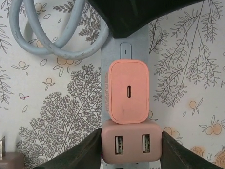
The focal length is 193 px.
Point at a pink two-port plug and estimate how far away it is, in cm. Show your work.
Pixel: (132, 146)
Edges: (102, 141), (161, 141)
Span in pixels = 161 - 102 = 59 px
Real span ≈ 3.9 cm
Distance = focal length × real span / span in pixels = 193 × 3.9 / 59 = 12.8 cm
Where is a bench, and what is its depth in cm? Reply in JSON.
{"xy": [210, 52], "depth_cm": 21.5}
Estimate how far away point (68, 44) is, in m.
0.189
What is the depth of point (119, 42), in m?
0.170
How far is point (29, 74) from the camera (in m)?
0.185
